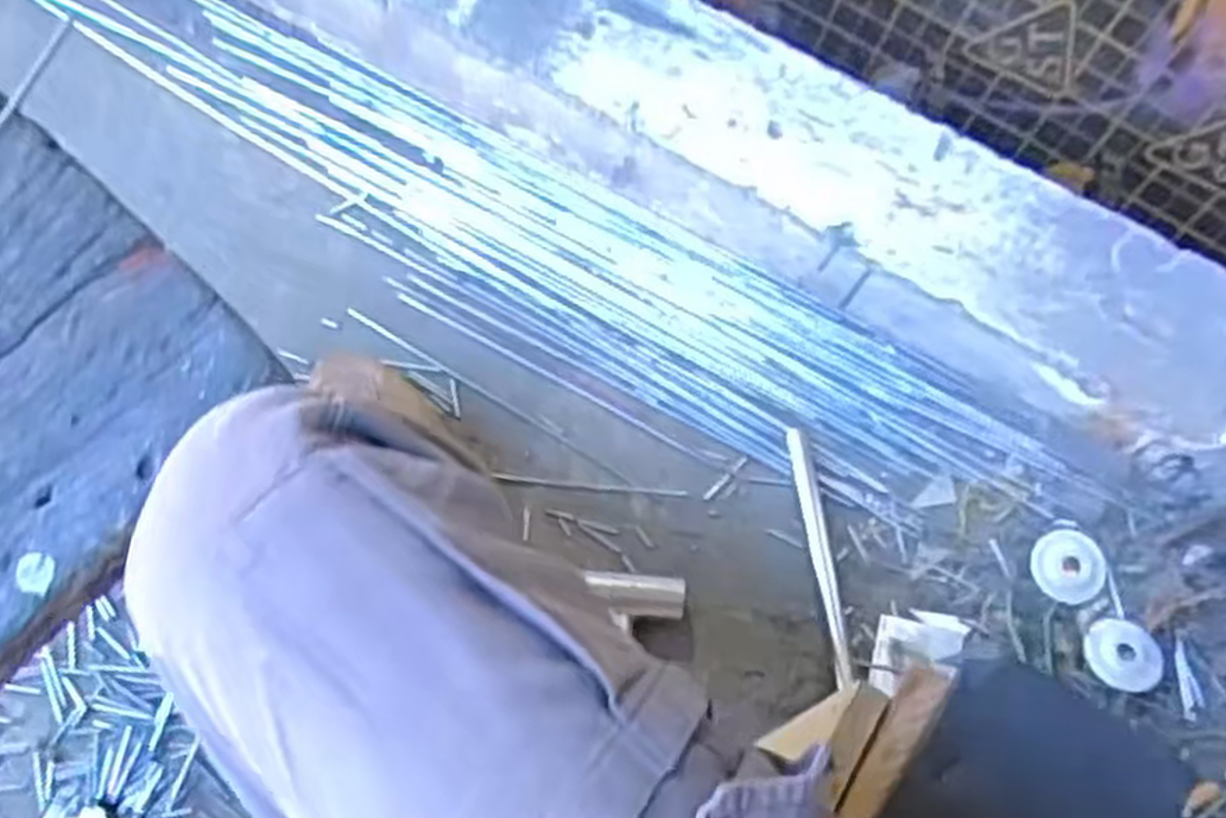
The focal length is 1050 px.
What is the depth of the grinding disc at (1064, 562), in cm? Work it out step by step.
Endpoints: (1069, 527), (1069, 606)
Real size ~ 6.3 cm
Size in the image = 606 - 527 = 79 px
Depth = focal length * real size / size in the image = 1050 * 6.3 / 79 = 83.7 cm
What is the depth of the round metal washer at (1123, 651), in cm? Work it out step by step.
Endpoints: (1083, 655), (1164, 655)
Real size ~ 6.3 cm
Size in the image = 1164 - 1083 = 81 px
Depth = focal length * real size / size in the image = 1050 * 6.3 / 81 = 81.7 cm
